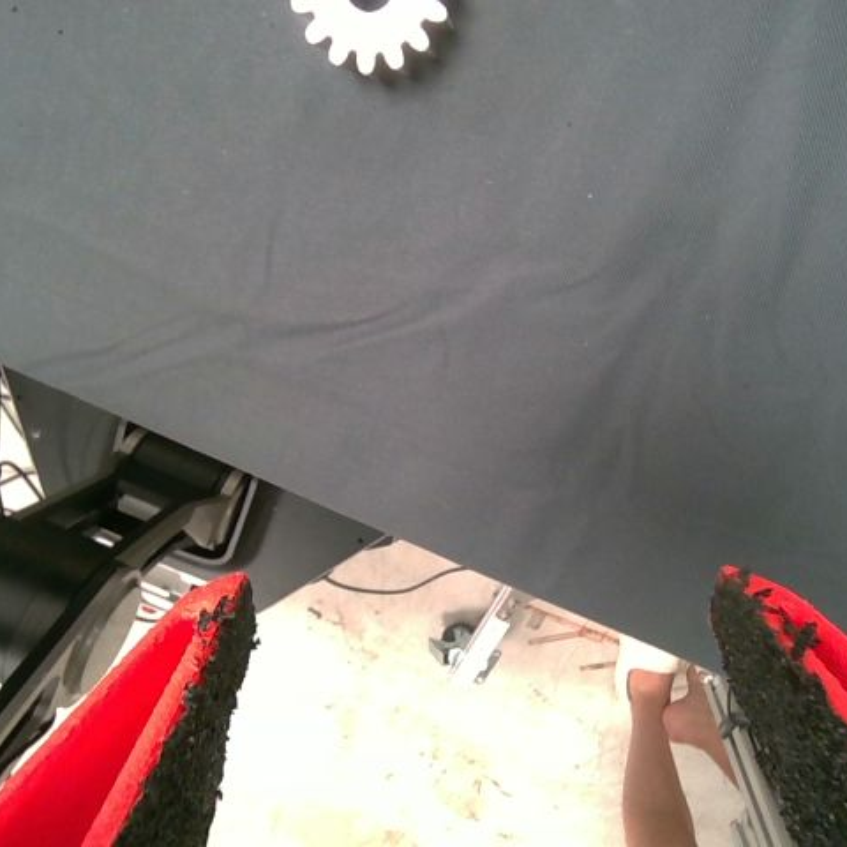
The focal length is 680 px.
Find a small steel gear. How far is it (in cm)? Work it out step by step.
Position in the image: (366, 27)
Edges: (306, 37), (429, 37)
Apparent span = 429 - 306 = 123 px
Actual span ≈ 4.0 cm
Distance = focal length * actual span / apparent span = 680 * 4.0 / 123 = 22.1 cm
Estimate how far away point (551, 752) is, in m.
1.555
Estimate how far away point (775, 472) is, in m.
0.271
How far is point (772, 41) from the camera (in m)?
0.217
